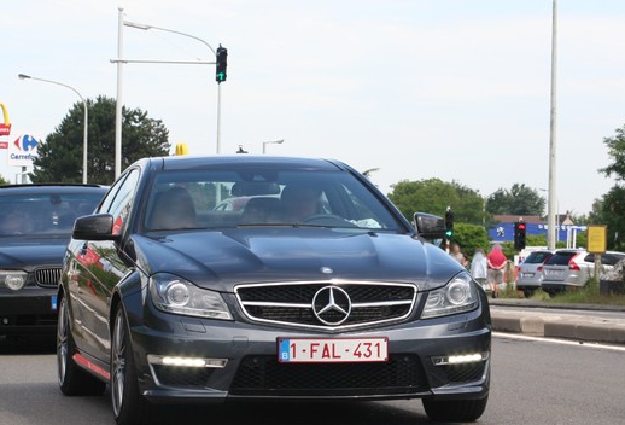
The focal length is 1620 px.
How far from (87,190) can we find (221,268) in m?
8.71

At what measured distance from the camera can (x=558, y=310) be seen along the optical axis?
3352 centimetres

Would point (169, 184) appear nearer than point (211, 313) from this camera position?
No

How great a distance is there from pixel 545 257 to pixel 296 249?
131ft

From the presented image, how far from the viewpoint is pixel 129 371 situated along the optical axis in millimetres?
8539

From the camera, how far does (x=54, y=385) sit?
38.8ft

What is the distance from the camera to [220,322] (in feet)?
26.9

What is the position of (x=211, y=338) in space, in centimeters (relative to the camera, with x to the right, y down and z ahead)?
(-51, 64, 819)

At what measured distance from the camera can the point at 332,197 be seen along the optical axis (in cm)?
980

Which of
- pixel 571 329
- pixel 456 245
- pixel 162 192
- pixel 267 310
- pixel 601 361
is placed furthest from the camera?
pixel 456 245

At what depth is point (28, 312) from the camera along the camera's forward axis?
49.0ft

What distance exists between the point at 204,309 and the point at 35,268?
7.08 m

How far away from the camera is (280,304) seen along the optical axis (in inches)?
323

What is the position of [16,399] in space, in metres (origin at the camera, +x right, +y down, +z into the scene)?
(-1.98, 1.25, 10.79)

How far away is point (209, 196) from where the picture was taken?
9.67 metres

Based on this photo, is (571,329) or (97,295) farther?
(571,329)

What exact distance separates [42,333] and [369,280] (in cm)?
745

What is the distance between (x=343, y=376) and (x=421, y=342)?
0.44 meters

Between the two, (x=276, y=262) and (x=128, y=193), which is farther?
(x=128, y=193)

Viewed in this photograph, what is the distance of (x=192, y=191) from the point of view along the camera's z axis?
9715 mm

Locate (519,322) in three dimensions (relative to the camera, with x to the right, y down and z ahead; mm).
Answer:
(2451, 1308, 19147)

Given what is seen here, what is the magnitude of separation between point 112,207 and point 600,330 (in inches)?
316

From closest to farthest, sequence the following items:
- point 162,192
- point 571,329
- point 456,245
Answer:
1. point 162,192
2. point 571,329
3. point 456,245
